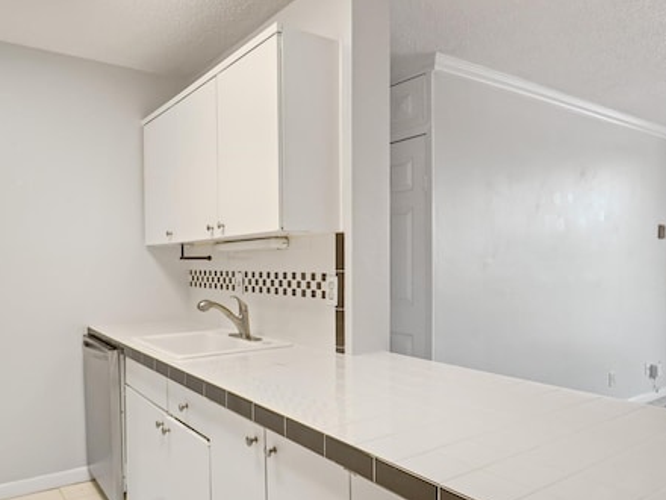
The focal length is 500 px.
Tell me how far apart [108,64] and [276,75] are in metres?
1.65

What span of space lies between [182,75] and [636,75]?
2.84 m

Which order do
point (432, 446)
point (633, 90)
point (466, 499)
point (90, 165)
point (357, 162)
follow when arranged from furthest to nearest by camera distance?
point (633, 90) > point (90, 165) > point (357, 162) > point (432, 446) > point (466, 499)

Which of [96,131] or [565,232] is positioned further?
[565,232]

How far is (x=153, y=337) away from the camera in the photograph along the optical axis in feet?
8.07

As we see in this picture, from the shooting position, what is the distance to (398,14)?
2.55m

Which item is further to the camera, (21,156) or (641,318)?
(641,318)

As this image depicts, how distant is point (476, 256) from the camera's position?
3.31 m

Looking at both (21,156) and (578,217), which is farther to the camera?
(578,217)

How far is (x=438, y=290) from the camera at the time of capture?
3.07m

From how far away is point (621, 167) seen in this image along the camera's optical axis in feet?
13.8

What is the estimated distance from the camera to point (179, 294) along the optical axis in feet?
10.7

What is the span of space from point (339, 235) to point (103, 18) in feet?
5.33

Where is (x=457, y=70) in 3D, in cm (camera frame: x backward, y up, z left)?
(-322, 108, -74)

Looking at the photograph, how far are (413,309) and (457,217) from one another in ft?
2.07

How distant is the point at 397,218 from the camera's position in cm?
325

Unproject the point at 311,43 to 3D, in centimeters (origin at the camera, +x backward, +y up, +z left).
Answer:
(-201, 81, 9)

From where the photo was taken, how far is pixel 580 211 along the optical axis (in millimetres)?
4003

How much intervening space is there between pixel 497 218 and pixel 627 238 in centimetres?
151

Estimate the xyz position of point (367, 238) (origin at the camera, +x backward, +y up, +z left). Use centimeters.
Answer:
(-211, 4, -13)

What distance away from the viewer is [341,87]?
209 cm

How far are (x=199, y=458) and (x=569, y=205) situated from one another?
331 centimetres

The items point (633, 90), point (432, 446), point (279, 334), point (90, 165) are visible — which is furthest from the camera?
point (633, 90)
